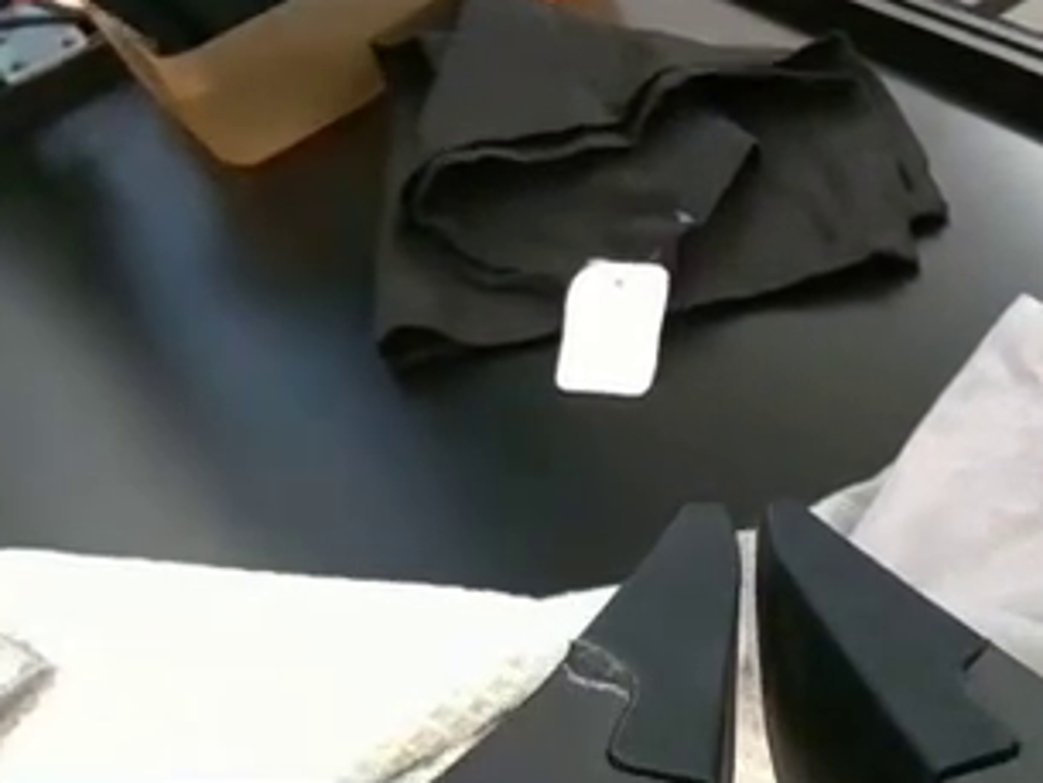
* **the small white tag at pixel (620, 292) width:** 0.03 m.
